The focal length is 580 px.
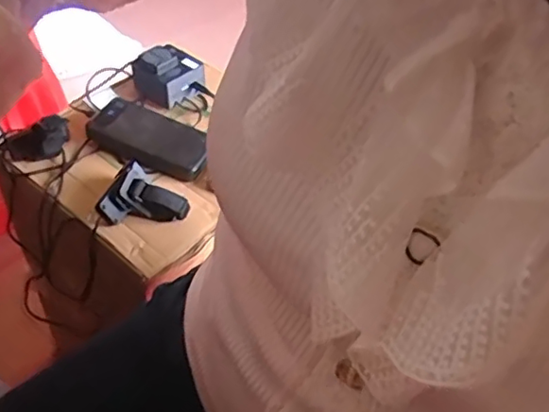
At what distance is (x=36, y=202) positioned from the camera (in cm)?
67.6

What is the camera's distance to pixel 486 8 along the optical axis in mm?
175

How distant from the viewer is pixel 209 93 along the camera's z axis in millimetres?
823

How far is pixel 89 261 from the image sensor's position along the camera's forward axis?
26.02 inches

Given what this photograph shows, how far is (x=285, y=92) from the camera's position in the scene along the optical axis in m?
0.20

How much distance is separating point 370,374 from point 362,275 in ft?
0.17

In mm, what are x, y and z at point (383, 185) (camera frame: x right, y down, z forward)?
(37, -7, 194)

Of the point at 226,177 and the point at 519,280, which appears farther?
the point at 226,177

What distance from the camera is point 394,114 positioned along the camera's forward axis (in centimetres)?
19.2

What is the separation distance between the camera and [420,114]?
0.19 m

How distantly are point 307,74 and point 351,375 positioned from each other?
0.460ft

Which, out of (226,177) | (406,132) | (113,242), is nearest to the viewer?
(406,132)

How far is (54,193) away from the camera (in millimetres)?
682

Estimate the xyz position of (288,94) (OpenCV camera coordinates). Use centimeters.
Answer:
(0.5, -3.9, 20.2)

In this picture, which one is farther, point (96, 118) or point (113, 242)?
point (96, 118)

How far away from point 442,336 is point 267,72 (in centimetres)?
12.0

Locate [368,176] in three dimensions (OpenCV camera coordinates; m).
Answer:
(0.032, -0.010, 0.195)

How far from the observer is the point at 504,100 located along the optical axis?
0.613ft

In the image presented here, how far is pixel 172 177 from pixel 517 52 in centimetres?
57.0

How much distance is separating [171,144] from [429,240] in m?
0.56

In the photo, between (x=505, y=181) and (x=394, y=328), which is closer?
(x=505, y=181)

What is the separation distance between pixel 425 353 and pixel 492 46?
101 mm

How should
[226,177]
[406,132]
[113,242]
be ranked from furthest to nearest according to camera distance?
[113,242] > [226,177] > [406,132]
